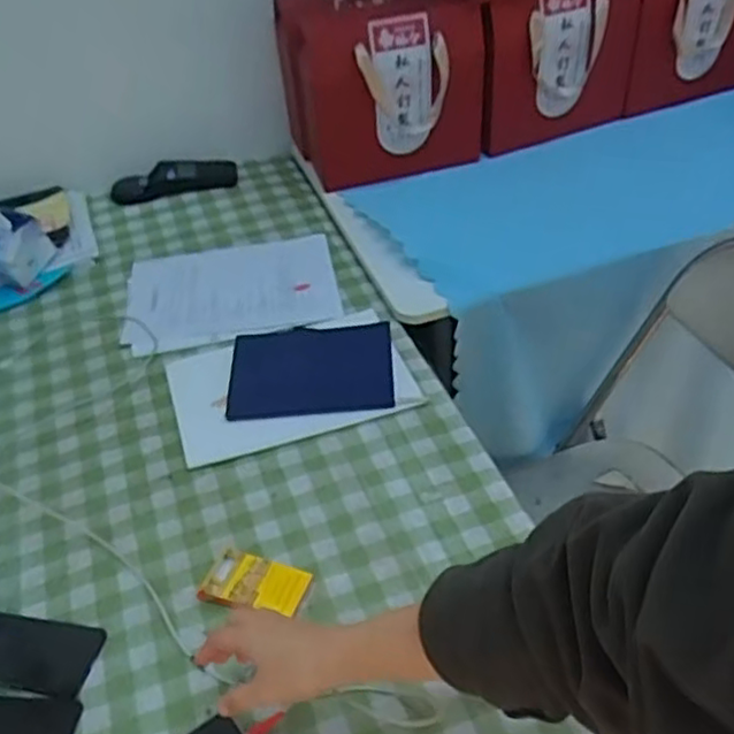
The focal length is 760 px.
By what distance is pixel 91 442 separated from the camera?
3.025 ft

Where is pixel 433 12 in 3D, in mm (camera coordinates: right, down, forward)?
(96, -502, 1160)

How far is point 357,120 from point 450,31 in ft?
0.600

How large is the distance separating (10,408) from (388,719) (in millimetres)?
655

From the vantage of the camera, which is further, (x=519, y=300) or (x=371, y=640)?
(x=519, y=300)

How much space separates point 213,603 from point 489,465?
13.17 inches

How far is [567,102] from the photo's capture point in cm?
133.8

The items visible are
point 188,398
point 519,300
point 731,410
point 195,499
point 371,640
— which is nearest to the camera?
point 371,640

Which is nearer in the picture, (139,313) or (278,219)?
(139,313)

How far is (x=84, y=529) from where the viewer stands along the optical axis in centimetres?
81.6

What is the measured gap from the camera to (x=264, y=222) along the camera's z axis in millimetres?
1260

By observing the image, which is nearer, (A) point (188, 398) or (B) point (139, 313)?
(A) point (188, 398)

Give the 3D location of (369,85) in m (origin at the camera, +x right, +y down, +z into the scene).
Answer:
(0.005, -0.414, 1.196)

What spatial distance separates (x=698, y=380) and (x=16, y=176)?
135.6 centimetres

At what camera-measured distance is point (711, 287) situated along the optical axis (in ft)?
3.423

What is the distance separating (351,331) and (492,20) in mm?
542

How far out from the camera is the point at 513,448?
1.244 meters

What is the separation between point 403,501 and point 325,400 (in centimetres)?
17.5

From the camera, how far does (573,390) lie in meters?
1.202

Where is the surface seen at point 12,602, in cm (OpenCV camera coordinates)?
(-36.4, 24.2, 75.8)

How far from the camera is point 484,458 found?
0.847m

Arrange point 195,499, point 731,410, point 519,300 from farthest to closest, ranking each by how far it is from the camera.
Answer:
point 731,410 > point 519,300 > point 195,499

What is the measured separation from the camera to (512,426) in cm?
122.5
